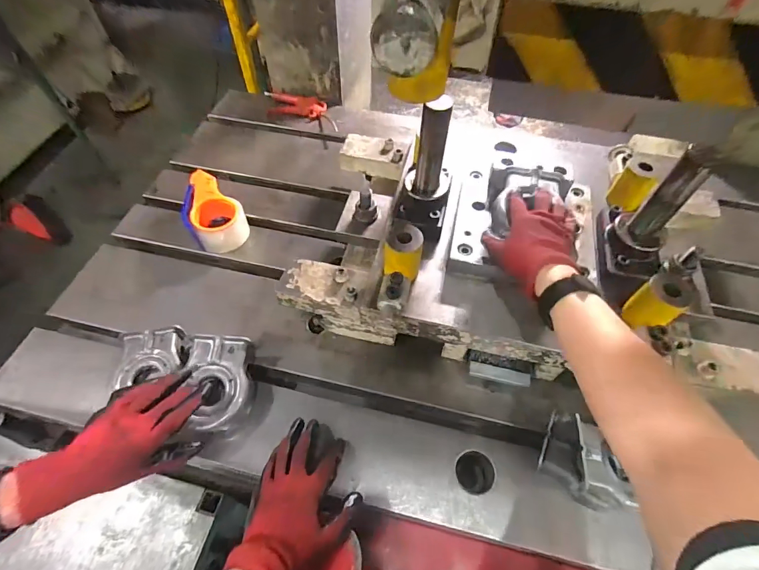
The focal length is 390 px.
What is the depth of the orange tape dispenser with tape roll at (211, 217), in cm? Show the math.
Endpoints: (190, 175), (243, 244)
Actual size ≈ 16.0 cm
Size in pixels = sqrt((243 - 190)^2 + (244 - 175)^2) = 87 px
Distance = focal length * actual size / size in pixels = 390 * 16.0 / 87 = 71.7 cm
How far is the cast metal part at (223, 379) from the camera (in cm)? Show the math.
Endpoints: (219, 336), (219, 434)
Actual size ≈ 13.4 cm
Size in pixels = 434 - 336 = 98 px
Distance = focal length * actual size / size in pixels = 390 * 13.4 / 98 = 53.3 cm
